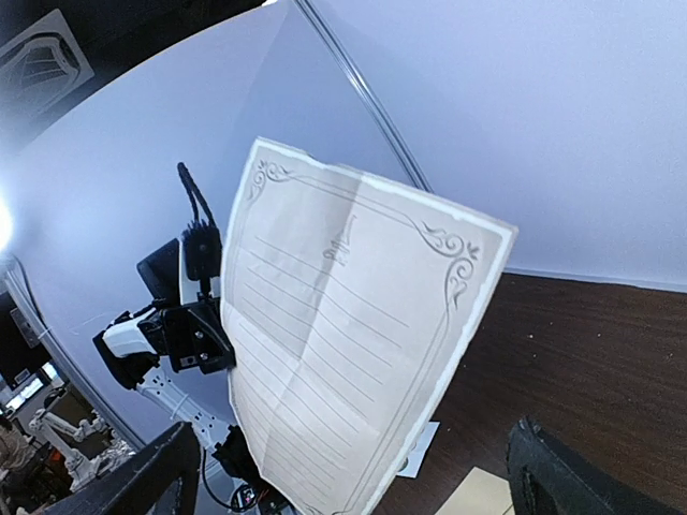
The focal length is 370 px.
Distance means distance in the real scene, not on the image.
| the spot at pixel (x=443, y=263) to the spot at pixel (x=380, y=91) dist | 875 mm |
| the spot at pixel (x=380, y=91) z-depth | 899 mm |
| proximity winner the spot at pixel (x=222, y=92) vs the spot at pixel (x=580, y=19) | the spot at pixel (x=580, y=19) |
